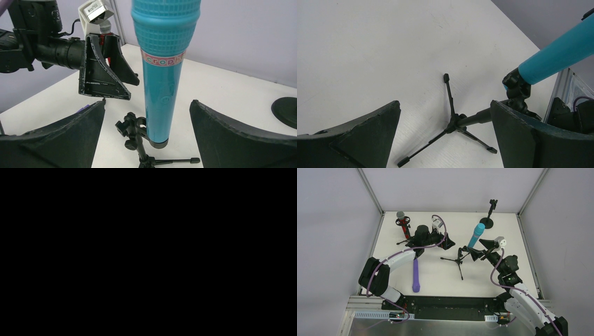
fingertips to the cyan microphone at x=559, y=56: 0.127 m
